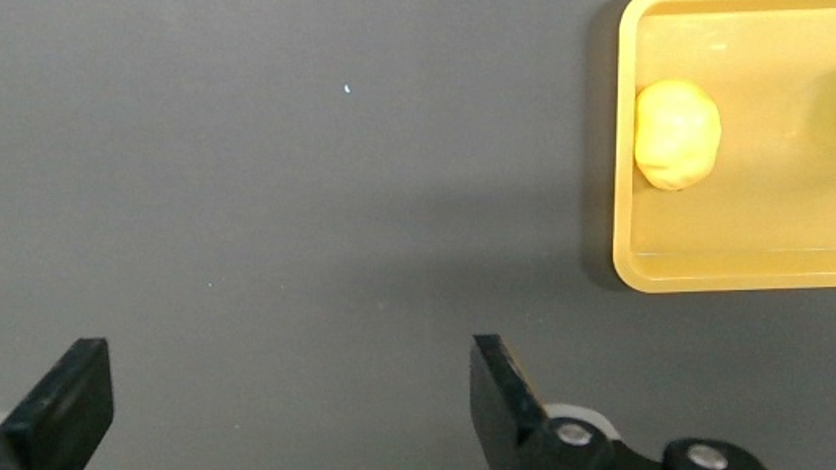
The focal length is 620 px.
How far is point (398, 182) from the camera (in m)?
0.553
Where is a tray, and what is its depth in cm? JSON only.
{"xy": [773, 270], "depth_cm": 53.8}
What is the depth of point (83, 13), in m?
0.537
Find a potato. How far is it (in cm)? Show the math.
Location: (677, 133)
Edge pixels: (677, 80), (677, 190)
Apparent size = 190 − 80 = 110 px
Actual size ≈ 9.2 cm
Depth = focal length × actual size / apparent size = 620 × 9.2 / 110 = 51.9 cm
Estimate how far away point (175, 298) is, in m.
0.574
